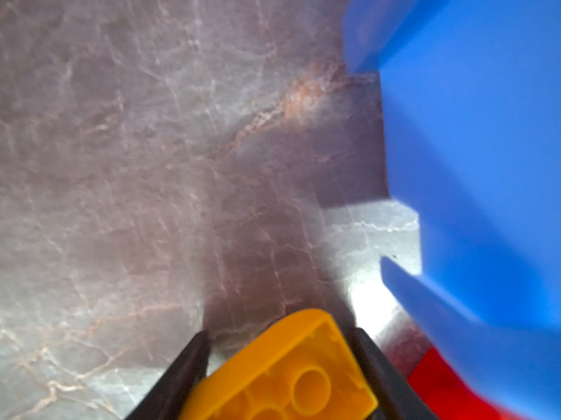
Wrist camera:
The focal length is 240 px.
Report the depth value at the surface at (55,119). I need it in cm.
I'd estimate 8.3 cm.
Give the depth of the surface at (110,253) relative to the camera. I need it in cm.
I'd estimate 9.2 cm.
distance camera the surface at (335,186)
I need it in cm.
Around 8.7 cm.
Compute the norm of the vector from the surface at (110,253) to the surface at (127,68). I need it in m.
approx 0.064 m
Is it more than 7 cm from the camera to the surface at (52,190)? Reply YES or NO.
YES
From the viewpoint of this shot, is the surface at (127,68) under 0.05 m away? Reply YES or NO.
NO
